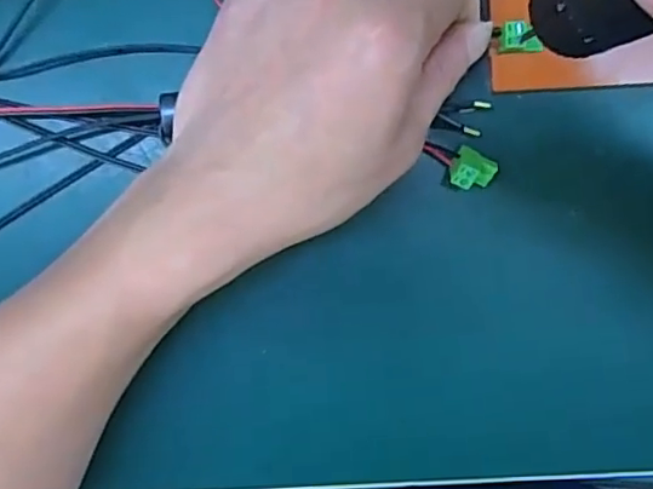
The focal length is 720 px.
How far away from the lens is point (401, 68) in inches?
9.52

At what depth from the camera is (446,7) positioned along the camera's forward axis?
259 millimetres

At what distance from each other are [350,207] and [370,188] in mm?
10

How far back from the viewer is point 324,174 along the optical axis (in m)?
0.250

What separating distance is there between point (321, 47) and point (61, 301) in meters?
0.131

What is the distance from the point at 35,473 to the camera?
0.274 meters

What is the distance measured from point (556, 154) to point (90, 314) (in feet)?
0.680

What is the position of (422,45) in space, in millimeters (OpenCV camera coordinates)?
(33, -69, 245)

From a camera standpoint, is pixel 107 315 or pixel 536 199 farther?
pixel 536 199

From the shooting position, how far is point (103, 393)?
0.281m

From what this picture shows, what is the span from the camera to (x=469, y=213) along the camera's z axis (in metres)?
0.330

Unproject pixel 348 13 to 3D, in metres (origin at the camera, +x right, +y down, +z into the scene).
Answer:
(0.007, -0.078, 0.240)

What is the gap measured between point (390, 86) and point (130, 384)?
162mm

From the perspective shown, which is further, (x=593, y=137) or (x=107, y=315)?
(x=593, y=137)

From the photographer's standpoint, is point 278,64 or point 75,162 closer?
point 278,64

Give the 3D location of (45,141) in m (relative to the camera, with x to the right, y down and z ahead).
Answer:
(-0.122, -0.046, 0.311)

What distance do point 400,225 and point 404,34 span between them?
10.8 centimetres

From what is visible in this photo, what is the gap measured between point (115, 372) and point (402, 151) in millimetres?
138

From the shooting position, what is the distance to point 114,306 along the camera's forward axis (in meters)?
0.250

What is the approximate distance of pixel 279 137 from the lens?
0.246 m

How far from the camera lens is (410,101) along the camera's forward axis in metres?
0.257
